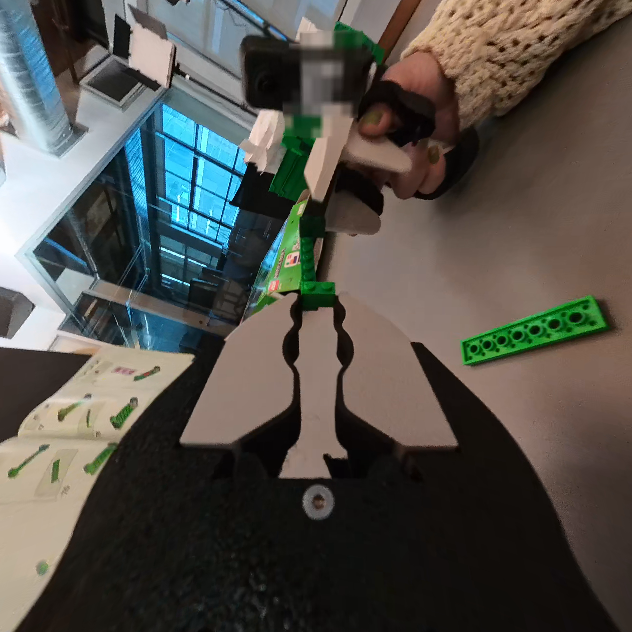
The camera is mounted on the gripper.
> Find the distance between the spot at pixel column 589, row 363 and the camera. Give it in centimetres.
11.4 cm
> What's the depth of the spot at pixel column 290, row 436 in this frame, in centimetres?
7.3 cm
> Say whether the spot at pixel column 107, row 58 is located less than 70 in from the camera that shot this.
No
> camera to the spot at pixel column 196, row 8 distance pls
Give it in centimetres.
301.9 cm
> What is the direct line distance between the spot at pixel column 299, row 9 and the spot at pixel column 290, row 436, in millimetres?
4440 mm
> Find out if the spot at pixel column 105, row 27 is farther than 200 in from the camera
No
